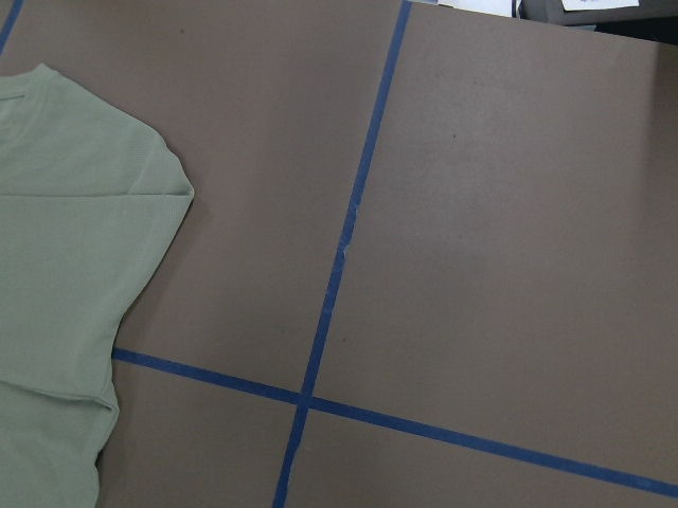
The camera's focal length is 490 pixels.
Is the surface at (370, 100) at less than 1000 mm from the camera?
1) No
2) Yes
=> 2) Yes
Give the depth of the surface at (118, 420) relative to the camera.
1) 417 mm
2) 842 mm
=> 1) 417 mm
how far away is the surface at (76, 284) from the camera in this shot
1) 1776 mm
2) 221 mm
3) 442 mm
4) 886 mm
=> 3) 442 mm
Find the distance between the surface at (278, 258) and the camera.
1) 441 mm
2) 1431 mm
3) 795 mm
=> 1) 441 mm
